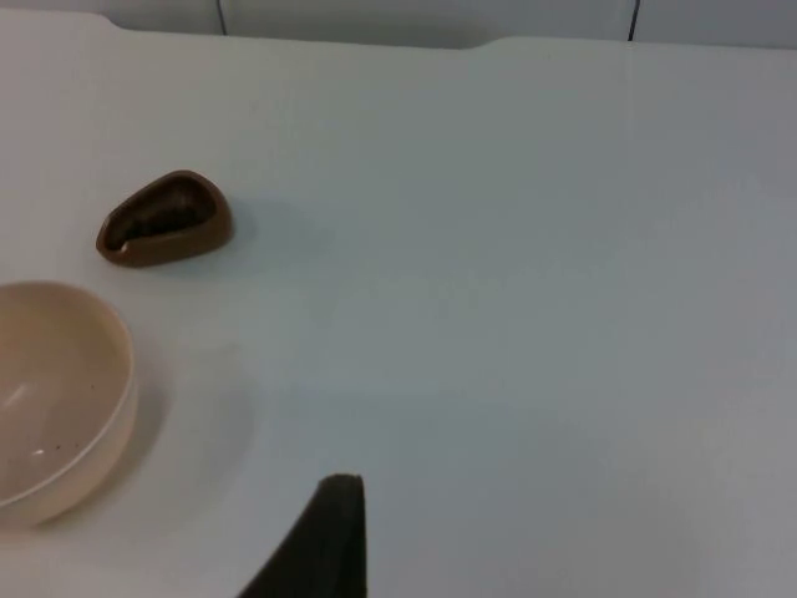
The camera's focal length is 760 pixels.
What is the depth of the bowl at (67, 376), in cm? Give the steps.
Actual span ≈ 12.8 cm
Opposite edges: (68, 285), (68, 508)
Apparent span = 508 - 285 = 223 px
Distance from the camera = focal length × actual span / apparent span = 760 × 12.8 / 223 = 43.6 cm
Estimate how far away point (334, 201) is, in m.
0.58
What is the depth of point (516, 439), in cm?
44.0
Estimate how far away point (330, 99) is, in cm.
67.0
